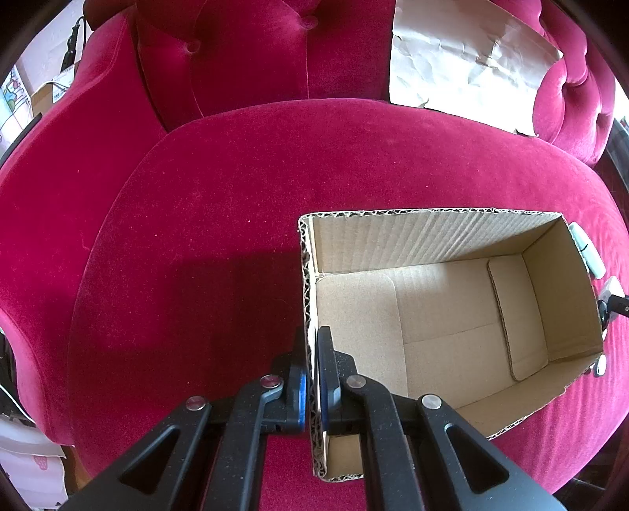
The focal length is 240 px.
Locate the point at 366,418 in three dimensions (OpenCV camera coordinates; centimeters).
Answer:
(1.5, 4.3, 6.2)

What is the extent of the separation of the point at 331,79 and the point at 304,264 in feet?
1.120

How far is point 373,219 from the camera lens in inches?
4.51

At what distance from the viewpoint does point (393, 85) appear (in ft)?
0.856

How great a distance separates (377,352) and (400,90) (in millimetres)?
351

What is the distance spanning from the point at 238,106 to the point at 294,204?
0.267 metres

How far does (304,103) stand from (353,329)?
0.317 m

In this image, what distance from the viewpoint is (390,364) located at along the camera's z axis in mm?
147

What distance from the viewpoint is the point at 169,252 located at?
19.4 cm

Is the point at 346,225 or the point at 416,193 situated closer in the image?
the point at 346,225

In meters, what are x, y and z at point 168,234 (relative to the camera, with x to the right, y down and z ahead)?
(-0.141, -0.039, 0.203)

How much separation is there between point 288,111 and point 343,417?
348 millimetres

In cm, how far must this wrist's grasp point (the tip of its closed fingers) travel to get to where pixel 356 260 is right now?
5.7

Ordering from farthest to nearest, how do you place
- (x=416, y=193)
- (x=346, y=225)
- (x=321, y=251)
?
(x=416, y=193)
(x=321, y=251)
(x=346, y=225)

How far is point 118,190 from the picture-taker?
9.96 inches

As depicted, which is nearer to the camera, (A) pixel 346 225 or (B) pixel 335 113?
(A) pixel 346 225

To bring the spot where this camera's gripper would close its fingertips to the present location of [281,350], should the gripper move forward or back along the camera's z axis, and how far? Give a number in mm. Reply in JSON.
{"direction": "forward", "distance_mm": 23}

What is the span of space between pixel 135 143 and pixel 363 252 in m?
0.395

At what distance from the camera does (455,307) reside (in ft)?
0.519

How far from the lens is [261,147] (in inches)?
9.69

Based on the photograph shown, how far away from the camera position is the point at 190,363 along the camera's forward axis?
0.152 meters

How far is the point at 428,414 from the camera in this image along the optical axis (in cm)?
6.1

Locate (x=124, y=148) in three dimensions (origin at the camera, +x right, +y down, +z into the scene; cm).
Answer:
(-29.1, -19.4, 24.8)

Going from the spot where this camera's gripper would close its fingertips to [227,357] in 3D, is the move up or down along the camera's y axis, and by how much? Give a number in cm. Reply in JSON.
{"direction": "down", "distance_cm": 2.2}

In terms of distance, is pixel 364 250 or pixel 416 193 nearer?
pixel 364 250

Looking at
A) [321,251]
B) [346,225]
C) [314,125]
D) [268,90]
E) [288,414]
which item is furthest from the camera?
[268,90]

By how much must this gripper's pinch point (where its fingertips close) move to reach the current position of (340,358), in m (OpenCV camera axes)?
(0.011, -0.001, -0.038)
